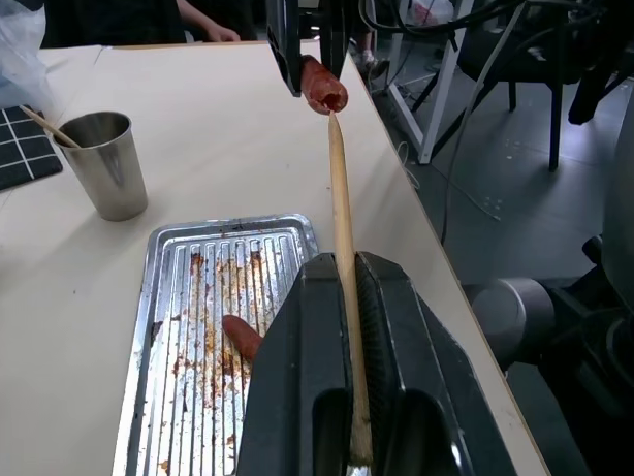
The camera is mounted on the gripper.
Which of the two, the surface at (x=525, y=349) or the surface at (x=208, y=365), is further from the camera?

the surface at (x=525, y=349)

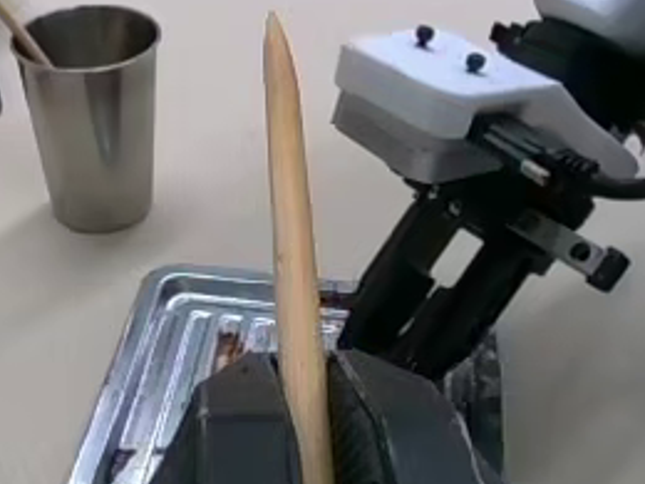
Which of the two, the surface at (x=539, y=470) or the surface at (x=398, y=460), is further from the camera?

the surface at (x=539, y=470)

